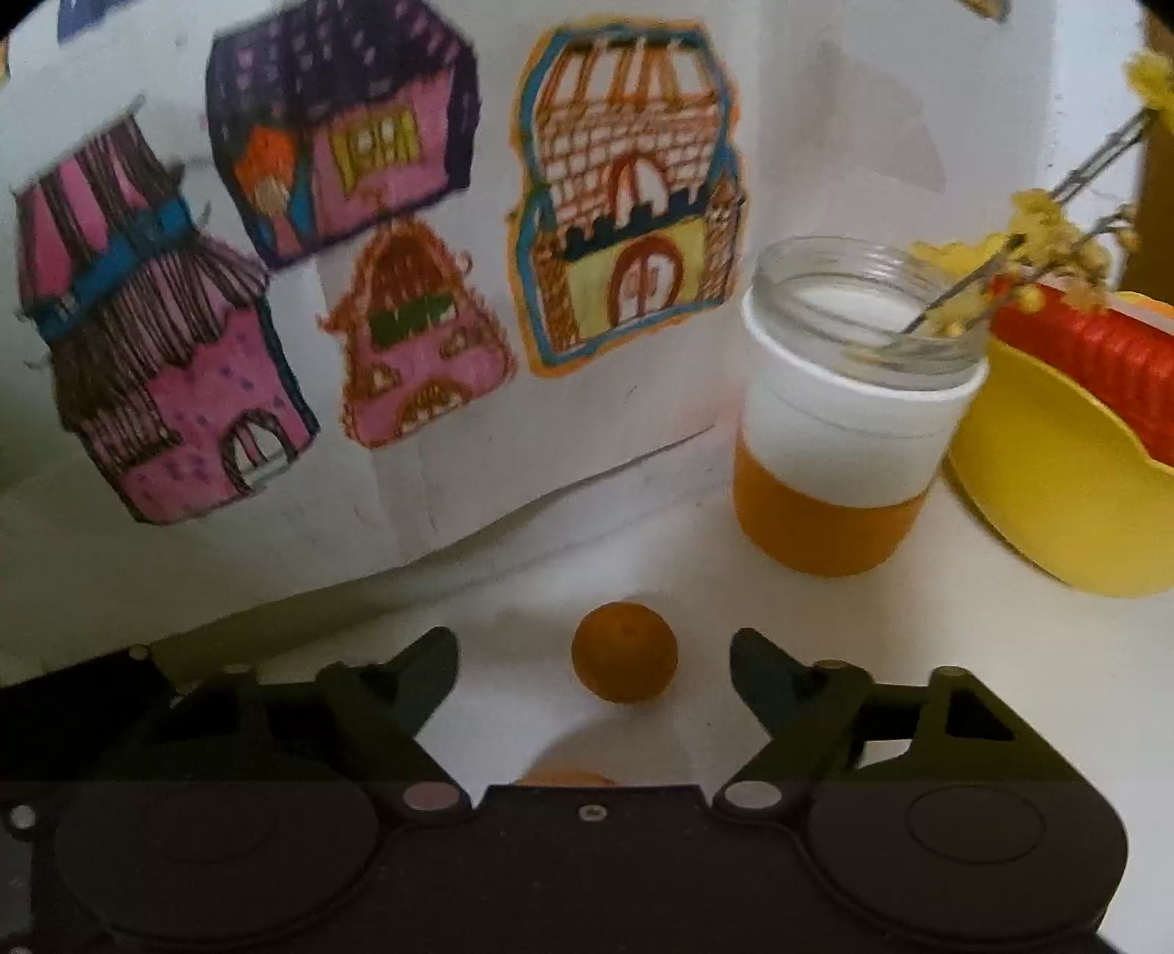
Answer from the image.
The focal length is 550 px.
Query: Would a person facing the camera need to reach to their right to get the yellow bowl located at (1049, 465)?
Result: no
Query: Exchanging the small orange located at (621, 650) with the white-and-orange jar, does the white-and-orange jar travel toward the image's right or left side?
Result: left
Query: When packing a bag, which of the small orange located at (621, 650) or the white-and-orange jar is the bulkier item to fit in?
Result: the white-and-orange jar
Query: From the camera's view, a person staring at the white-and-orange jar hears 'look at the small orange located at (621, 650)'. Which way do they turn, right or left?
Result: left
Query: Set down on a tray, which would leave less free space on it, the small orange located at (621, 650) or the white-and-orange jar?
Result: the white-and-orange jar
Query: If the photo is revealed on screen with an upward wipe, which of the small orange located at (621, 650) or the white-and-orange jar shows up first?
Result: the small orange
